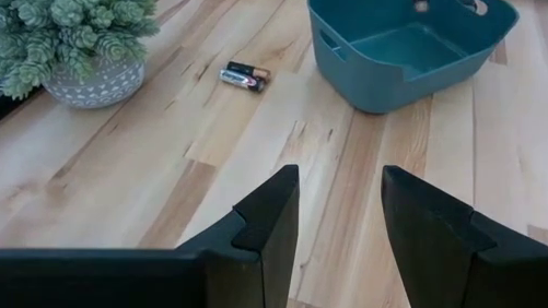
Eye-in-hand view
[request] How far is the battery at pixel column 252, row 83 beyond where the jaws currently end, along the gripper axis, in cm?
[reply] 27.3 centimeters forward.
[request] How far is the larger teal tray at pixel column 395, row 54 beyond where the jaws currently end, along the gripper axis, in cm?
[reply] 34.2 centimeters forward.
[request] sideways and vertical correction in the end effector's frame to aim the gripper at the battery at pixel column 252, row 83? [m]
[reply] You'd move 0.070 meters to the left and 0.033 meters down.
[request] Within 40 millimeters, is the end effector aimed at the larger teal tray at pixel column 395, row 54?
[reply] No.
